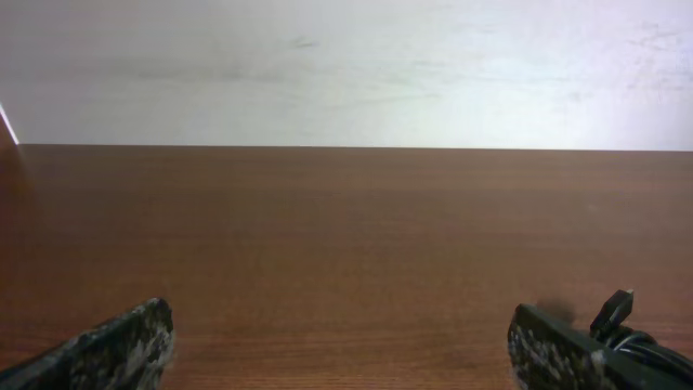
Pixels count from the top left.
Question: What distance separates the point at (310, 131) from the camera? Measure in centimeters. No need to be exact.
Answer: The depth is 61 cm.

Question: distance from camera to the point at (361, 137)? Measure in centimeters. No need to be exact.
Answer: The camera is 62 cm from the point at (361, 137).

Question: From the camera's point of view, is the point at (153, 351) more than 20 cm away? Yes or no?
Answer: No.

